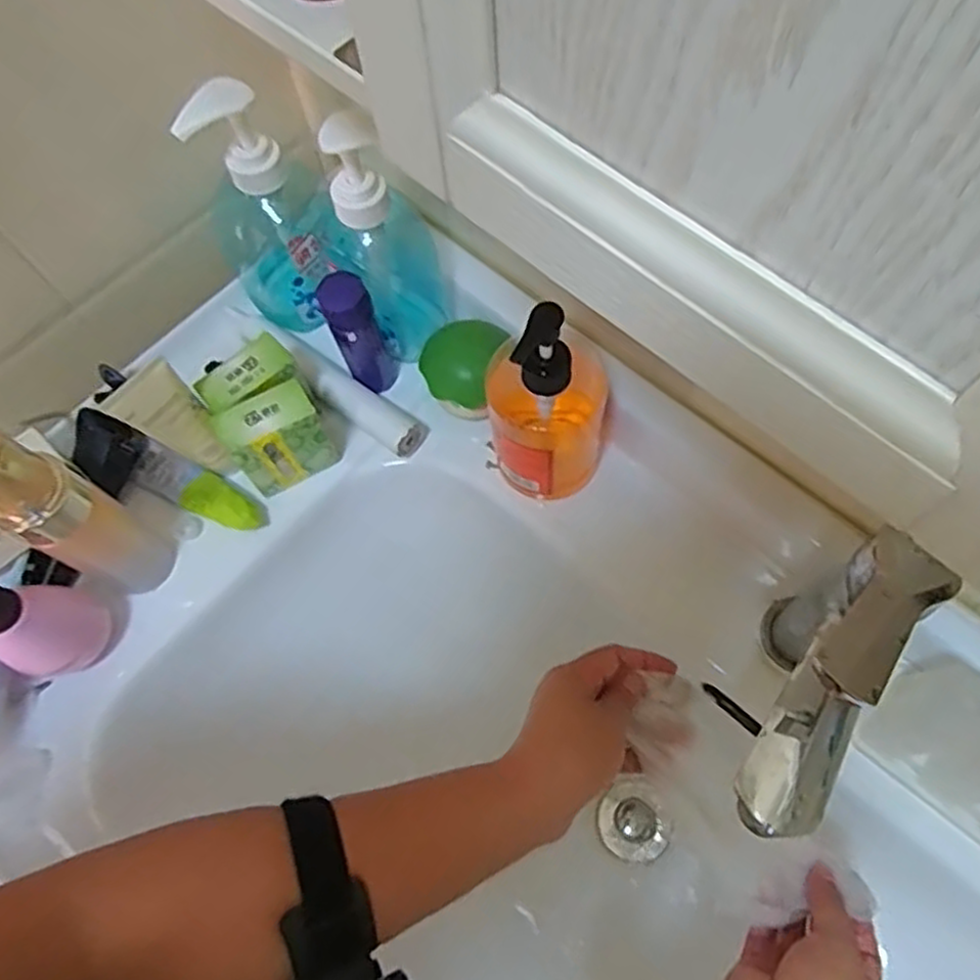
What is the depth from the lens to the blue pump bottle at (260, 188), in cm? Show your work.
Opposite edges: (209, 79), (318, 327)
Real size across the line of sight ≈ 18.4 cm
Size in pixels = √((318 - 209)² + (327 - 79)²) = 271 px
Focal length ≈ 740 px
Distance from the camera = focal length · real size / size in pixels = 740 · 18.4 / 271 = 50.2 cm
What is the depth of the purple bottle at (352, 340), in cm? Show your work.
Opposite edges: (330, 272), (388, 389)
Real size across the line of sight ≈ 9.2 cm
Size in pixels = √((388 - 330)² + (389 - 272)²) = 131 px
Distance from the camera = focal length · real size / size in pixels = 740 · 9.2 / 131 = 52.0 cm
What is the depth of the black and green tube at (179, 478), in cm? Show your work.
Opposite edges: (73, 422), (265, 526)
Real size across the line of sight ≈ 15.2 cm
Size in pixels = √((265 - 73)² + (526 - 422)²) = 218 px
Distance from the camera = focal length · real size / size in pixels = 740 · 15.2 / 218 = 51.6 cm
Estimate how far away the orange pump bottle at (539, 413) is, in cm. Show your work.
Opposite edges: (539, 302), (560, 499)
Real size across the line of sight ≈ 12.8 cm
Size in pixels = √((560 - 539)² + (499 - 302)²) = 198 px
Distance from the camera = focal length · real size / size in pixels = 740 · 12.8 / 198 = 47.8 cm
